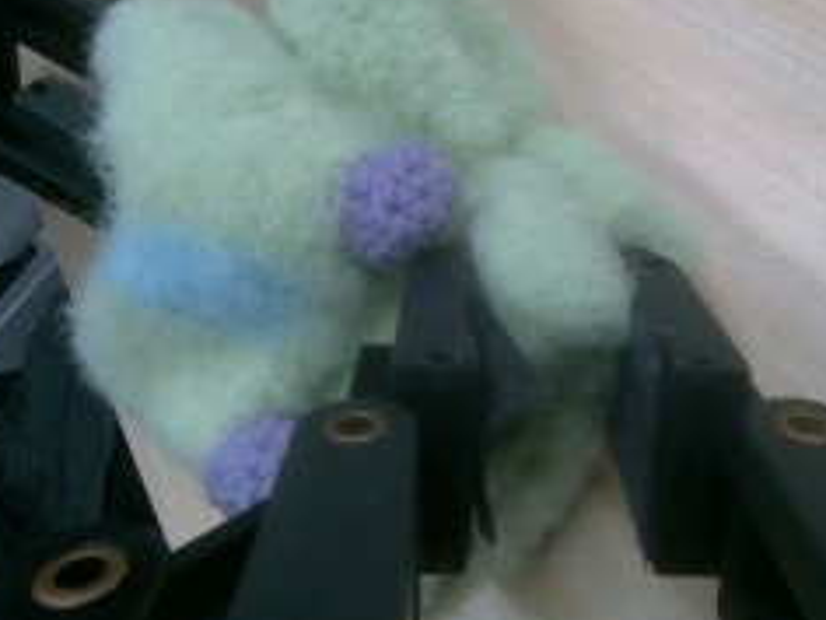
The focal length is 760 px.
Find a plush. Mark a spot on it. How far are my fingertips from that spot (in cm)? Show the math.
Where the fingertips would meet: pixel (524, 296), depth ≈ 11.2 cm
Plush: pixel (327, 138), depth ≈ 9.5 cm
Forward = object depth - fingertip depth = 9.5 - 11.2 = -1.7 cm
Right of the fingertips ≈ -2.6 cm
Down from the fingertips ≈ -2.1 cm
Straight-line distance = sqrt(forward^2 + right^2 + down^2) = sqrt((-1.7)^2 + (-2.6)^2 + (-2.1)^2) = 3.7 cm
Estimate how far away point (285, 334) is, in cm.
9.1
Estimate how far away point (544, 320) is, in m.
0.084
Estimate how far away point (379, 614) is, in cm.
4.7
